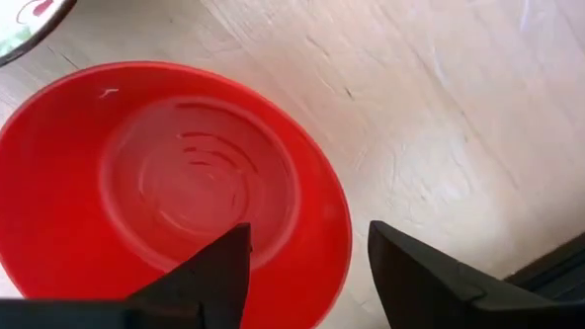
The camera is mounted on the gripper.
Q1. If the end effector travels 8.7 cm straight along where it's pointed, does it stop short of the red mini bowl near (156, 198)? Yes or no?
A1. no

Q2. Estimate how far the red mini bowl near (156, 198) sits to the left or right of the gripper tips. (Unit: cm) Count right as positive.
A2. -6.6

